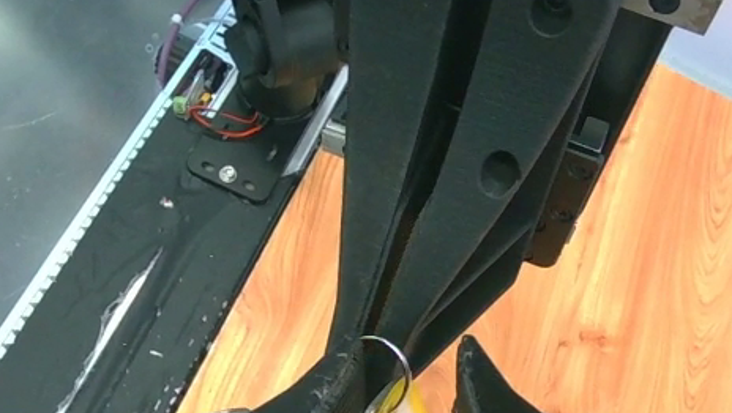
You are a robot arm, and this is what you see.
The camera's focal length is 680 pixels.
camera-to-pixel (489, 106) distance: 13.2 centimeters
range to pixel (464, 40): 13.7 centimeters
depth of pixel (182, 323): 51.2 centimeters
